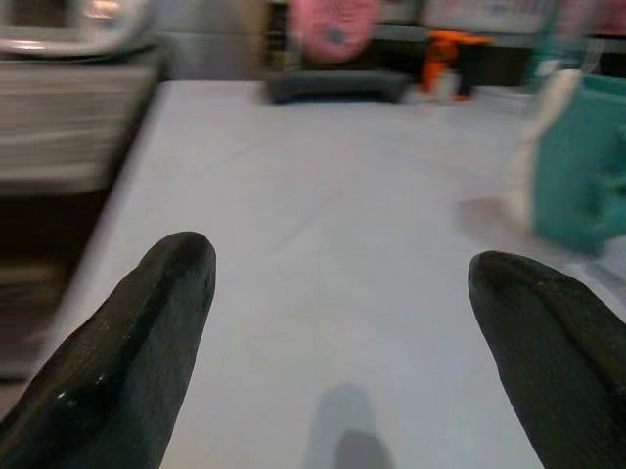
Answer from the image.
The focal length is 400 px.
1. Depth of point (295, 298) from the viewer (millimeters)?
203
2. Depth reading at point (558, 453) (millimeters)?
69
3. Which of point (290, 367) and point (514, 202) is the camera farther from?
point (514, 202)
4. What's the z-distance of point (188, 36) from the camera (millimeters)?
889
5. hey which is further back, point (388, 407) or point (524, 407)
point (388, 407)
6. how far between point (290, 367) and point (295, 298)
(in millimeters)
43
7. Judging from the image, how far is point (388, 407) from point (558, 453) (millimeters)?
92
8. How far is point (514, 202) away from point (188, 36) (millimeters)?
865
